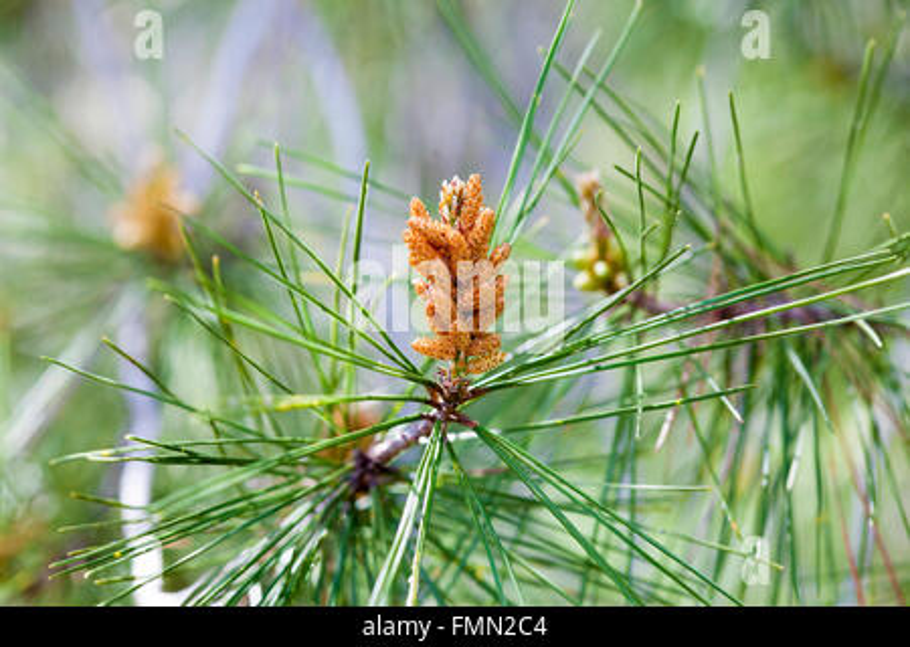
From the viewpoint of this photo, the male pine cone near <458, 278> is 24 centimeters away.
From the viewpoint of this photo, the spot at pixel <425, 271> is 24 centimeters away.
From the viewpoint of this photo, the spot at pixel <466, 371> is 26 centimeters away.
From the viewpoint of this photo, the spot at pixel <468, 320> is 25 centimeters away.
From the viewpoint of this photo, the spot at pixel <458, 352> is 25 centimeters away.
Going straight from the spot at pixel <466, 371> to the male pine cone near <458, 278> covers 2 centimeters.
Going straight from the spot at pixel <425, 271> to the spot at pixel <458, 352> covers 2 centimeters.
